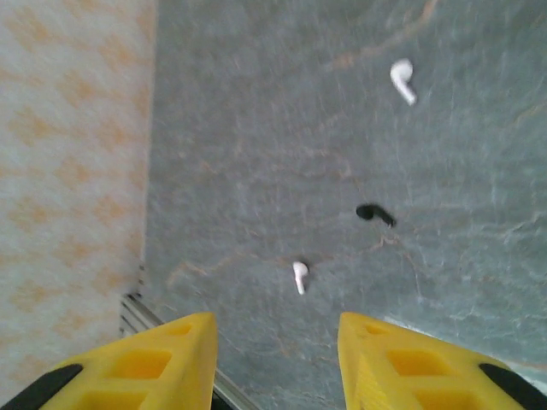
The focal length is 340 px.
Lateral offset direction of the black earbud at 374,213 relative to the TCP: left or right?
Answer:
right
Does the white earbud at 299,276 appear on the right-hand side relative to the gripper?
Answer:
Yep
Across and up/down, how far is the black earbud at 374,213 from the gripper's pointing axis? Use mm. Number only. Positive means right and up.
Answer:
(82, -59)
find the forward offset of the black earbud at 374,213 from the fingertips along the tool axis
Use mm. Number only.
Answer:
180
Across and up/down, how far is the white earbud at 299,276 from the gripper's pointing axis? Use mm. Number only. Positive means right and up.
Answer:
(22, -140)
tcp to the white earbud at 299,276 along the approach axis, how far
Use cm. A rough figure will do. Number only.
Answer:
20
